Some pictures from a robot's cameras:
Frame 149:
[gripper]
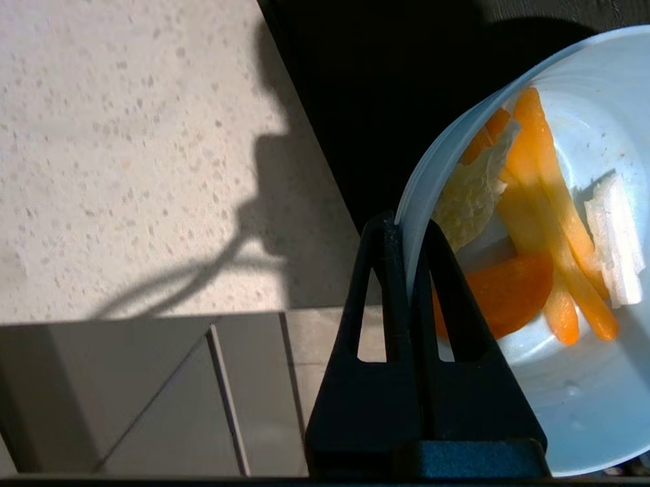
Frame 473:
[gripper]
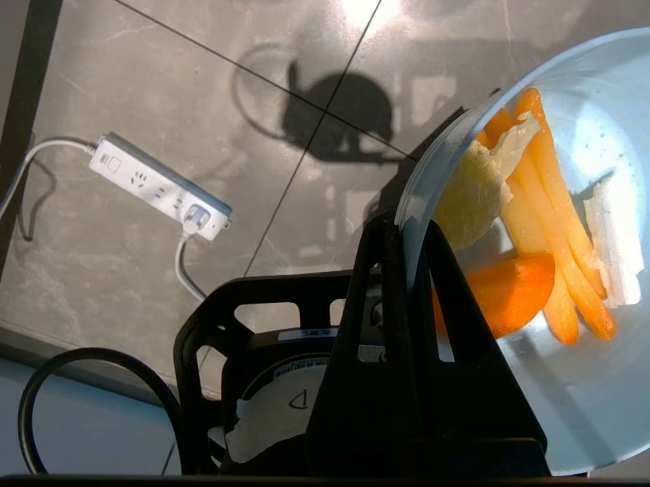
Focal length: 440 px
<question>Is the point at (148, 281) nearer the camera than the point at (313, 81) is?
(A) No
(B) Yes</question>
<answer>A</answer>
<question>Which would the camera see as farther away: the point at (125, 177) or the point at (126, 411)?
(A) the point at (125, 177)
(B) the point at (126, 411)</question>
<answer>B</answer>
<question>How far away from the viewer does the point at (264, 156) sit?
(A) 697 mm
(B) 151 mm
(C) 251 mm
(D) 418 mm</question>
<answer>A</answer>
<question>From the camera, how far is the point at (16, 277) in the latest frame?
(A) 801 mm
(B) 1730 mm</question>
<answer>A</answer>
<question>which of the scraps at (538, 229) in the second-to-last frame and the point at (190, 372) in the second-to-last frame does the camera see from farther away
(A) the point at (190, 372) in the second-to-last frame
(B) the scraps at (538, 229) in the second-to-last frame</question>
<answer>A</answer>
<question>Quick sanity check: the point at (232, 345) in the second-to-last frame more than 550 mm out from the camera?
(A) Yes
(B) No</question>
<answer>A</answer>
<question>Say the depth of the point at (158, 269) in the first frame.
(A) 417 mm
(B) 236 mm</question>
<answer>B</answer>
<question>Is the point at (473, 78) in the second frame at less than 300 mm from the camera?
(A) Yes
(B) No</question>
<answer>B</answer>
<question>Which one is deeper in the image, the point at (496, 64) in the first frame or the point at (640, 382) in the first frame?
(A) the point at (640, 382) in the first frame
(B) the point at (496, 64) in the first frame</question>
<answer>B</answer>
